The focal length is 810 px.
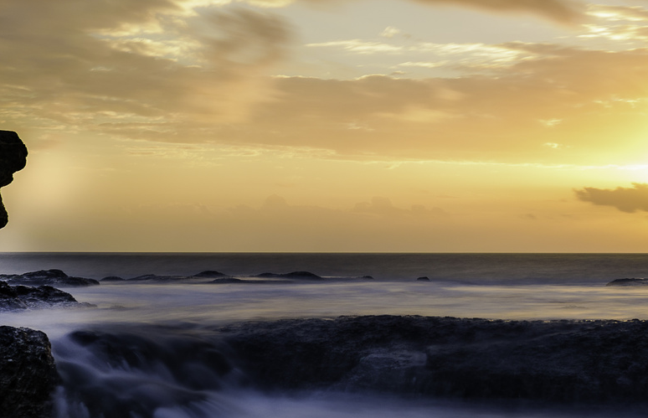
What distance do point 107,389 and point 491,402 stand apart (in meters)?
3.58

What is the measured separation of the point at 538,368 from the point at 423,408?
1133 mm

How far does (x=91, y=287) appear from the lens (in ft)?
96.4

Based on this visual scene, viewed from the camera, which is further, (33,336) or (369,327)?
(369,327)

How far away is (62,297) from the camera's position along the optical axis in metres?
18.5

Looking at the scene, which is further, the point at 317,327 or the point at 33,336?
the point at 317,327

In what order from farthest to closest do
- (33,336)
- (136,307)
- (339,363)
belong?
(136,307)
(339,363)
(33,336)

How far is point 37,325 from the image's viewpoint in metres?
12.7

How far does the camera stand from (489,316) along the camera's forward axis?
14068mm

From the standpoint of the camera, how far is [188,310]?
16.7 m

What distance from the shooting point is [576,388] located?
7.32 metres

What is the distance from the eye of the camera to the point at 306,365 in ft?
27.8

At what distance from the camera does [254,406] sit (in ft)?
26.6

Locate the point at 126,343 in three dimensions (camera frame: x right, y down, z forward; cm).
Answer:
(-220, 150, 919)

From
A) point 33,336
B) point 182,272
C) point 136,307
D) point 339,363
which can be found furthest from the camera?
point 182,272

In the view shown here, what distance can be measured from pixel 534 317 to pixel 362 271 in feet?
208

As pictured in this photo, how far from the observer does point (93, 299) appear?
2137 cm

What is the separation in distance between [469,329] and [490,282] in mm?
36424

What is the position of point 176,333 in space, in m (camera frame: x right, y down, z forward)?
(-1.76, 1.49, 9.83)

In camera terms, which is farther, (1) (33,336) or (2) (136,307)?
(2) (136,307)

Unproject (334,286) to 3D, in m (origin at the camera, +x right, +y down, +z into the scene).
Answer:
(0.40, 2.81, 29.39)

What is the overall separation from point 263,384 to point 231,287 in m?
18.9

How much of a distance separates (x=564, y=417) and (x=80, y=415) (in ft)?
13.9
